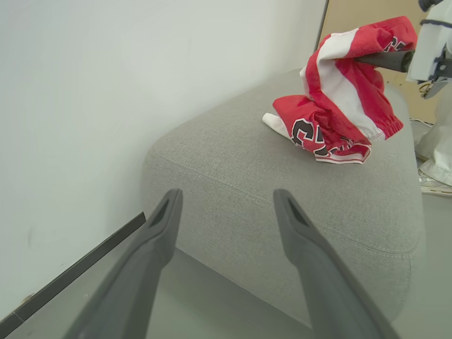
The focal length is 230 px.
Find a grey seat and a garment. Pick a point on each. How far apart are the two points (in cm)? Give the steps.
Grey seat: pixel (223, 158), depth ≈ 42.0 cm
Garment: pixel (338, 118), depth ≈ 33.0 cm
Gap in the image plane ≈ 17.7 cm
Depth gap = 42.0 − 33.0 = 9.0 cm
Total distance = √(gap in the image plane² + depth gap²) = √(17.7² + 9.0²) = 19.9 cm
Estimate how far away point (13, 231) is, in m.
0.400
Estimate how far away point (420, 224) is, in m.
0.340
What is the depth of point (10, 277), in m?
0.419
